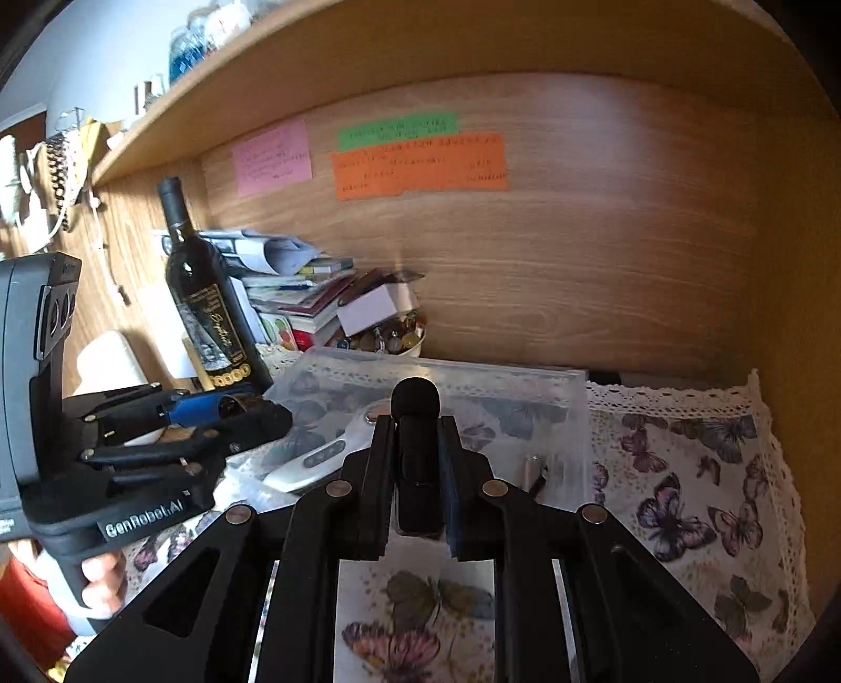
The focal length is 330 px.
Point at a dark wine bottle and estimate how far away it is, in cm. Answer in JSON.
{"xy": [197, 278], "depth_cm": 27.4}
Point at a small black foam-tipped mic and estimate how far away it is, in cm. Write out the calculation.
Pixel: (413, 397)
Opposite edges: (391, 400), (439, 397)
Size in the image = √((439 − 391)² + (400 − 397)²) = 48 px
Real size ≈ 1.8 cm
Depth = focal length × real size ÷ size in the image = 330 × 1.8 ÷ 48 = 12.4 cm
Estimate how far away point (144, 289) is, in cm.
33.9
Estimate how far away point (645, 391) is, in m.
0.281
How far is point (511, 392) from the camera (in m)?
0.327
